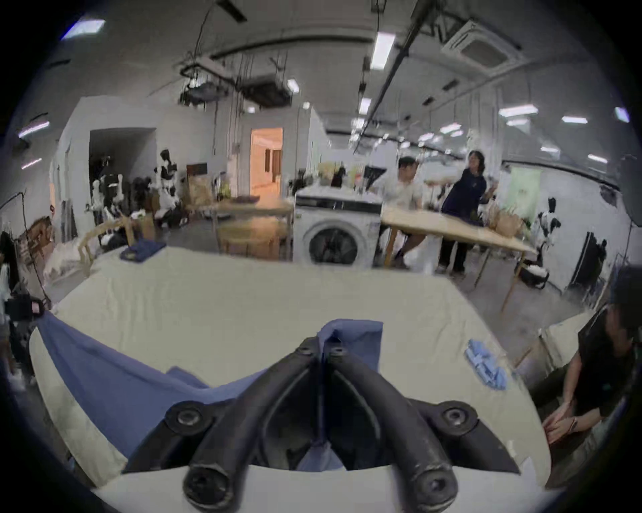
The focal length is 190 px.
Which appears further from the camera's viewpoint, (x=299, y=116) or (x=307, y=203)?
(x=299, y=116)

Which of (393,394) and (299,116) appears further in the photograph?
(299,116)

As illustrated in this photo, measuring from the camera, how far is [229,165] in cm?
510.5

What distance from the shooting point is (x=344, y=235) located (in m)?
1.293

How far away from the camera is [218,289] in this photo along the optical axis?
671 millimetres

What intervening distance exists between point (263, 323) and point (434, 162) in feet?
26.863

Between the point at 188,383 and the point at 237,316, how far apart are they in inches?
10.98

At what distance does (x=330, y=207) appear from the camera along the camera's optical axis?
1199mm

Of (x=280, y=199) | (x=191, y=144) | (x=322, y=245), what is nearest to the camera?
(x=322, y=245)

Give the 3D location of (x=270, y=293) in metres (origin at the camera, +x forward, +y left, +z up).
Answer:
(0.694, 0.193, -0.138)

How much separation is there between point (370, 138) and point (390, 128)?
3.369 feet

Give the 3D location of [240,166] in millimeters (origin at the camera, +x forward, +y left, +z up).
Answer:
(5569, 2690, 3043)

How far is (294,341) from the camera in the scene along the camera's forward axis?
0.497 m

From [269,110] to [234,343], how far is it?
673.7 centimetres

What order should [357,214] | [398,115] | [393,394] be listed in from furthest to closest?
[398,115]
[357,214]
[393,394]

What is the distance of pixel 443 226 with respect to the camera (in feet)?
4.038

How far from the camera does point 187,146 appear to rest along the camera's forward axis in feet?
12.605

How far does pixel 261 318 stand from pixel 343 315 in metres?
0.266

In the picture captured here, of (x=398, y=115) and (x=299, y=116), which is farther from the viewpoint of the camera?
(x=398, y=115)

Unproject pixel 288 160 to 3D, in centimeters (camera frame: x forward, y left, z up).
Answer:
(551.3, 103.9, 305.4)

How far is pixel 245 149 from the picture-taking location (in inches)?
211.48

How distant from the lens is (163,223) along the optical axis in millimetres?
2806

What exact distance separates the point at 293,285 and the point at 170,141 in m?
5.471
